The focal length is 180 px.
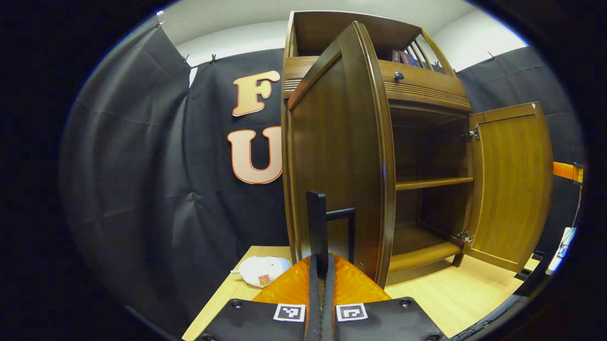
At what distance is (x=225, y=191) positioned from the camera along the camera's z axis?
903mm

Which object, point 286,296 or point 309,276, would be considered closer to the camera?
point 286,296

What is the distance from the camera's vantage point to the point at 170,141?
68.5cm

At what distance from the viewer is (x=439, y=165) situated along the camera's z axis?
537 mm

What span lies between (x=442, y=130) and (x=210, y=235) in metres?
1.225

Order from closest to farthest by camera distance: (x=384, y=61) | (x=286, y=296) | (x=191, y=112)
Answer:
(x=286, y=296), (x=384, y=61), (x=191, y=112)

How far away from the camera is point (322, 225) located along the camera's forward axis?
114mm

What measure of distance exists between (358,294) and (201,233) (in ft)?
3.107

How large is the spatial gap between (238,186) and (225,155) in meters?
0.202

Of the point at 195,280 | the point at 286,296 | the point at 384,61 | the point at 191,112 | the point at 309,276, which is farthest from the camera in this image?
the point at 191,112

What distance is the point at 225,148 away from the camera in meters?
0.894

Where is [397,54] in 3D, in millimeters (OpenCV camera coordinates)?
(400, -599, 537)

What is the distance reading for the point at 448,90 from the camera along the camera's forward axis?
13.08 inches

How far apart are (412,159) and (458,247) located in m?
0.480

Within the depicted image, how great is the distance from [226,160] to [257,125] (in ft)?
0.888

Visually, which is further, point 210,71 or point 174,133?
point 210,71

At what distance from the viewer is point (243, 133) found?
0.875 meters

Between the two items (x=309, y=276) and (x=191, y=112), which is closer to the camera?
(x=309, y=276)

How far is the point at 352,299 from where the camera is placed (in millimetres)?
66

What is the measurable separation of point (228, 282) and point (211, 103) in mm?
1042

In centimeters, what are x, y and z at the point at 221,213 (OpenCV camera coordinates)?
(-46.9, 26.8, 89.9)

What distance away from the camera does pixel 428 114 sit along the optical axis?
37.9cm

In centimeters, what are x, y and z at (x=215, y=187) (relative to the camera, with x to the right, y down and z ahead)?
(-49.5, 10.5, 89.9)
